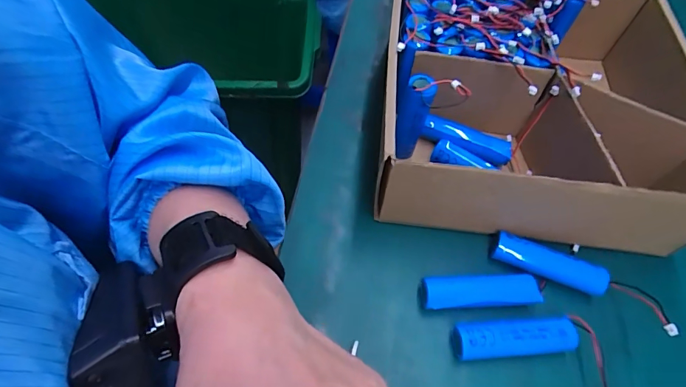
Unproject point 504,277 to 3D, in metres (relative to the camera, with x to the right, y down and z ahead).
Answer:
(0.097, 0.050, 0.246)

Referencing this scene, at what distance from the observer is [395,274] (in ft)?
0.855

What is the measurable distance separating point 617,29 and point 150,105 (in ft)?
1.220

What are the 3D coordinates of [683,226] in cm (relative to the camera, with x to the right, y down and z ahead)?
(19.7, 1.9, 23.8)

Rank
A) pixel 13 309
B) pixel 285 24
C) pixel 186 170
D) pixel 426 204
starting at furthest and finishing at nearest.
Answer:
pixel 285 24 > pixel 426 204 > pixel 186 170 > pixel 13 309

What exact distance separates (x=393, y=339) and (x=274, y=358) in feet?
0.327

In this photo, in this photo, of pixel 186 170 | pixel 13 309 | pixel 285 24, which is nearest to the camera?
pixel 13 309

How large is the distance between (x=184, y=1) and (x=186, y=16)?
0.035 metres

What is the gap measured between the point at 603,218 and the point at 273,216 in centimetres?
19.5

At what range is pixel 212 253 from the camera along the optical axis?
187 mm

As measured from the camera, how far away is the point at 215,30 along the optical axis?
0.861 metres

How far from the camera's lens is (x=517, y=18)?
281 mm

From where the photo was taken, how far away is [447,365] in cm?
23.6

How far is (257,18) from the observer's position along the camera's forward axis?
2.680ft

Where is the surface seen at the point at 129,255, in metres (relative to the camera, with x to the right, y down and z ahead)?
(-0.119, 0.034, 0.228)

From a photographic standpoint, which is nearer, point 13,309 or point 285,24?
point 13,309

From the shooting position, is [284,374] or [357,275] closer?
[284,374]

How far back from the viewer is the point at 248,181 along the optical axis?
22.8 cm

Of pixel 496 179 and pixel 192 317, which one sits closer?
pixel 192 317

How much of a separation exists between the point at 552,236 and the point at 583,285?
0.034m

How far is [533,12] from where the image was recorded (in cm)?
27.4

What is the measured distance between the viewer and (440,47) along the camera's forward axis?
27.0cm

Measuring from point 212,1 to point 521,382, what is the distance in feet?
2.692
